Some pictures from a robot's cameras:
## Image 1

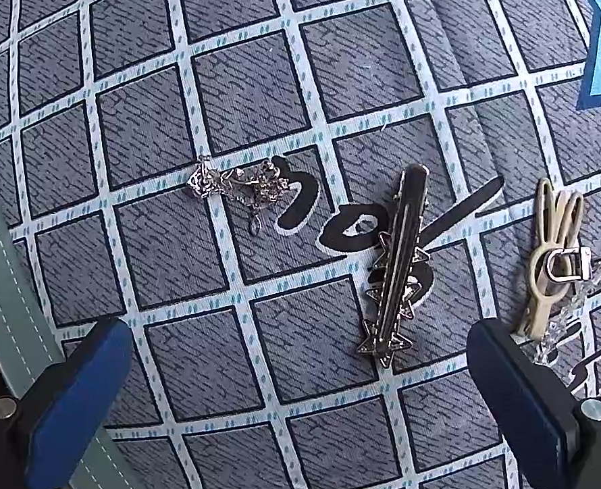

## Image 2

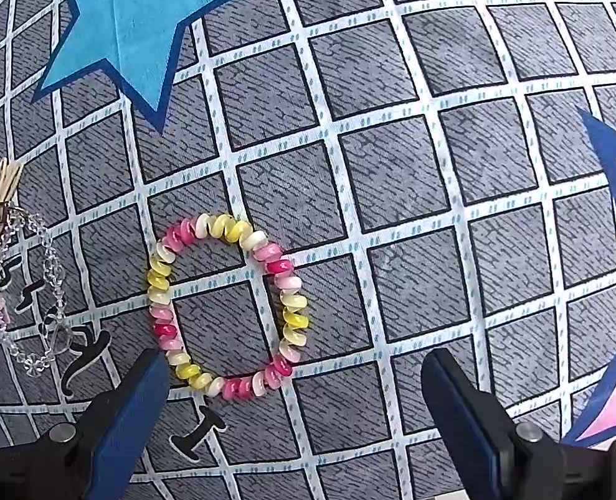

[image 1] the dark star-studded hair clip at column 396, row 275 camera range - 12.8 centimeters.
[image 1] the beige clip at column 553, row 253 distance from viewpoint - 12.5 centimeters.
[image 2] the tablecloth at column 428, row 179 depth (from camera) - 15.1 centimeters.
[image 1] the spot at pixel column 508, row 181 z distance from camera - 13.2 centimeters.
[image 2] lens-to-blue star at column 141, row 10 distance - 15.8 centimeters.
